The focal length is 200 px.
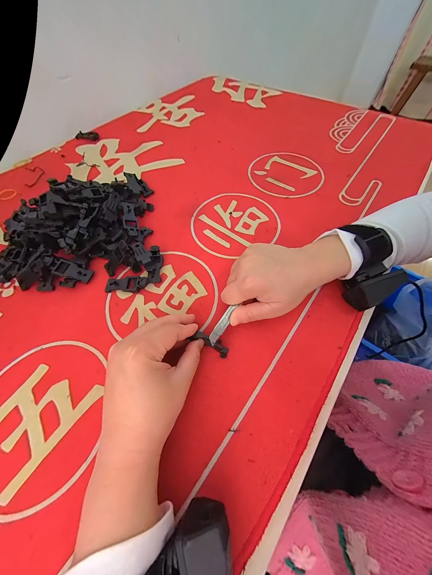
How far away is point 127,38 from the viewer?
521 millimetres

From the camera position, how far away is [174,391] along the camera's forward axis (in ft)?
0.52

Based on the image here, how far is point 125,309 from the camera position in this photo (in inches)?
9.78

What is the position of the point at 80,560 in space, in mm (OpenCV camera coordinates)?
(-75, 151, 109)

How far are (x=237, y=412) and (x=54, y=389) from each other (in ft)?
0.62

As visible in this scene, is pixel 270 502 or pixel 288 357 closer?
pixel 270 502

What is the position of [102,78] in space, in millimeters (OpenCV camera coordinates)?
(-366, -674, 633)

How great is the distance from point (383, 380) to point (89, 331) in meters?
0.47

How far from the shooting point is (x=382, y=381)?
34.7cm

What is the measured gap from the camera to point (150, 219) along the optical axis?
12.78 inches

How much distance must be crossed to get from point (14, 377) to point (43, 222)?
19.3cm

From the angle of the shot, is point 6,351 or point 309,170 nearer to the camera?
point 6,351

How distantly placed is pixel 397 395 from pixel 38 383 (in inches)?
20.02

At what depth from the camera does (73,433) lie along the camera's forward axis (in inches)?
7.27

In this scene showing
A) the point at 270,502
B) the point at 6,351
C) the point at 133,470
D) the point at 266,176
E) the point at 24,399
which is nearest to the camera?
the point at 133,470

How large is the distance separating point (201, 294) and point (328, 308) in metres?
0.16

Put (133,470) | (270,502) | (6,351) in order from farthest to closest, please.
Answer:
(6,351), (270,502), (133,470)

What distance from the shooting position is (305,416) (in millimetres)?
187

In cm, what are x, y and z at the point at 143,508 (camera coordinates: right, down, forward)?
(-4.5, 13.9, 12.3)

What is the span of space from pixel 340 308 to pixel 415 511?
17.2cm

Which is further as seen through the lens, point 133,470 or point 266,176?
point 266,176

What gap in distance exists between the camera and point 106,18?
0.49 meters

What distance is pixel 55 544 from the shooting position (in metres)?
0.15
